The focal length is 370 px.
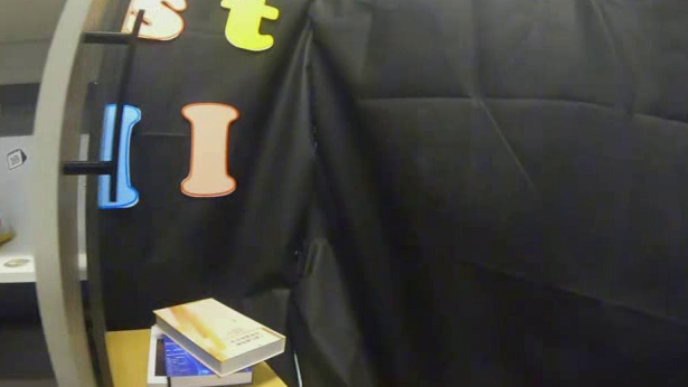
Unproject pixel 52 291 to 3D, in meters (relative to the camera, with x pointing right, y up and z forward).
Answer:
(-0.149, -0.050, 0.131)

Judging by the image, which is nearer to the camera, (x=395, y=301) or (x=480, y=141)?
(x=480, y=141)

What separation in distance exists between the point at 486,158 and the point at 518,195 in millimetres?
104

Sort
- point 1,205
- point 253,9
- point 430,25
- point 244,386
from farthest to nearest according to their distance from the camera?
point 253,9 → point 430,25 → point 244,386 → point 1,205

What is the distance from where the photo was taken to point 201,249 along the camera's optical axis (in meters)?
0.946

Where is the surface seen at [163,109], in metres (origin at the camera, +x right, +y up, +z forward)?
(-0.452, 0.273, 0.830)

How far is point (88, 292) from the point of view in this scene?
12.38 inches

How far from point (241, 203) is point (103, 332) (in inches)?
28.18

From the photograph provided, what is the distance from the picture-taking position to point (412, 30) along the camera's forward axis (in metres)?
0.811

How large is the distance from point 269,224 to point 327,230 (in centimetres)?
18.0

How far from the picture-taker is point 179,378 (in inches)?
20.26

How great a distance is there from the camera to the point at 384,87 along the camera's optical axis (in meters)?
0.853

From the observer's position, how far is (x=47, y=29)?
41.5 cm

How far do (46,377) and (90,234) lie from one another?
277mm

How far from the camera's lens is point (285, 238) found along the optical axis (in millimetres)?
1079

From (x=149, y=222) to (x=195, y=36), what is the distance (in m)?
0.619

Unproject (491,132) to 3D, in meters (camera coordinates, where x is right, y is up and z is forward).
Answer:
(0.296, 0.148, 0.663)

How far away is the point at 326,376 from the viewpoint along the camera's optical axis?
971 mm

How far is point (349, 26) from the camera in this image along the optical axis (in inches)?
38.41

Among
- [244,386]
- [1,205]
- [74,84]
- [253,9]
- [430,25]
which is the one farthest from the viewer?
[253,9]

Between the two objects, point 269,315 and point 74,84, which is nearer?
point 74,84

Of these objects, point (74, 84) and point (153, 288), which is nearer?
point (74, 84)

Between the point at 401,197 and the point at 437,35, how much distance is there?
1.504ft
